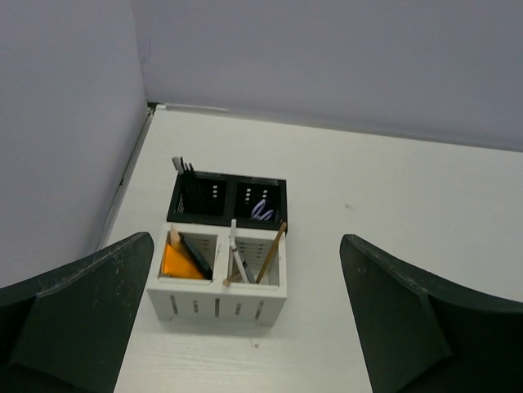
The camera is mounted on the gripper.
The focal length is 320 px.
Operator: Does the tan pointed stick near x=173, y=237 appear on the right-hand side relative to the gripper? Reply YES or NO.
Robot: NO
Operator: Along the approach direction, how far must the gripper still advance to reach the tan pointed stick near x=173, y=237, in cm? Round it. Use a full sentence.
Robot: Along the tool axis, the tan pointed stick near x=173, y=237 sits beyond the tool tip by 17 centimetres.
